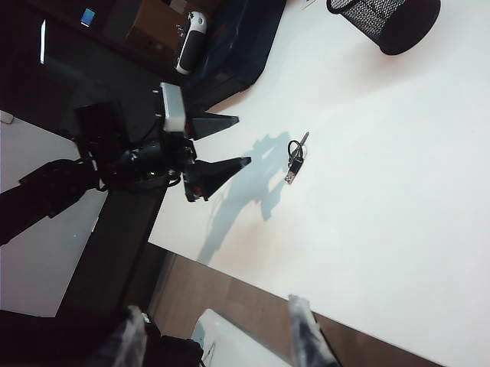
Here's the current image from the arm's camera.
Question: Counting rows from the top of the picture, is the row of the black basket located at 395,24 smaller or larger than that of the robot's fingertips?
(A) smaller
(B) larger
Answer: (A)

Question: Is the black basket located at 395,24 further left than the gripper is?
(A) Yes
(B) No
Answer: (B)

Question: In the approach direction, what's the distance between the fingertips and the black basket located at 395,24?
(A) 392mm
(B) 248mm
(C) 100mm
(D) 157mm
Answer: (A)

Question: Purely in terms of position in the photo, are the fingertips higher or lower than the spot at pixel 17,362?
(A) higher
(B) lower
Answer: (A)

